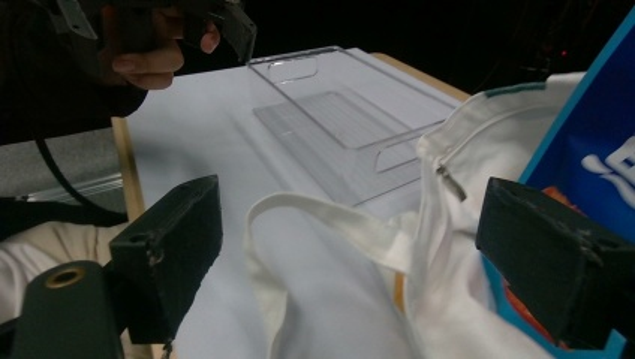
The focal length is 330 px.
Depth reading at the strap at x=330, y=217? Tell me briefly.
About 20.0 cm from the camera.
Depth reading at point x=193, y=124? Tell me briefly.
Approximately 47.0 cm.
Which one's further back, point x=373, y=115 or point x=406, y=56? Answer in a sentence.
Point x=406, y=56 is further away.
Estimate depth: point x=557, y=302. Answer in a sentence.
It's 6.7 cm away.
